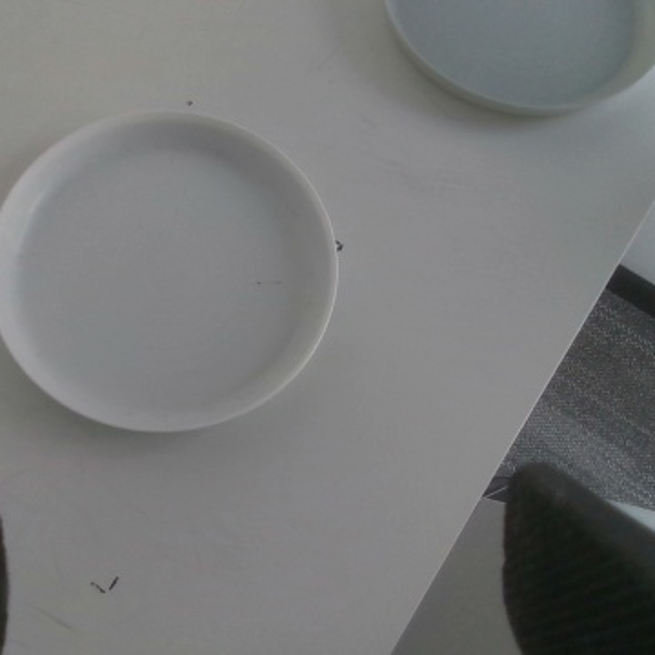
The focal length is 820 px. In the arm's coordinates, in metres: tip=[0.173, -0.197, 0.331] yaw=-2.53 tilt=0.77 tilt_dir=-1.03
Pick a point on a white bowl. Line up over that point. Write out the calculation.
White bowl: pixel (166, 268)
Spot straight below the gripper: (213, 639)
Gap right in the picture: about -0.022 m
Gap up in the picture: about 0.181 m
Picture right, in the arm's axes = (cos(yaw), sin(yaw)) = (cos(-2.53), sin(-2.53)) = (-0.819, -0.574)
Picture up, in the arm's axes = (-sin(yaw), cos(yaw)) = (0.574, -0.819)
Move = gap right * picture right + gap up * picture up = -0.022 * (-0.819, -0.574) + 0.181 * (0.574, -0.819) = (0.122, -0.136) m
New position = tip + move = (0.173, -0.197) + (0.122, -0.136) = (0.295, -0.333) m
Length of the move = sqrt(0.122^2 + (-0.136)^2) = 0.183 m
Lined up before moving (within 0.02 m)? 0.183 >= 0.02, so no
